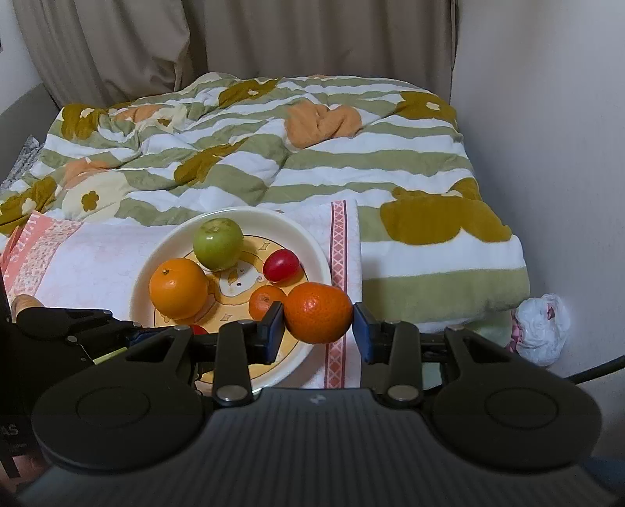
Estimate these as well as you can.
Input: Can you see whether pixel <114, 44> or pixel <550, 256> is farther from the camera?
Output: Pixel <114, 44>.
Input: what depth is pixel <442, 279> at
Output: 39.4cm.
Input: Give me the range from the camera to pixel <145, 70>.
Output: 103.5cm.
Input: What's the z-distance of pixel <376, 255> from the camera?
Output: 44.8cm.
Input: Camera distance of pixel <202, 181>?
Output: 65.9cm.
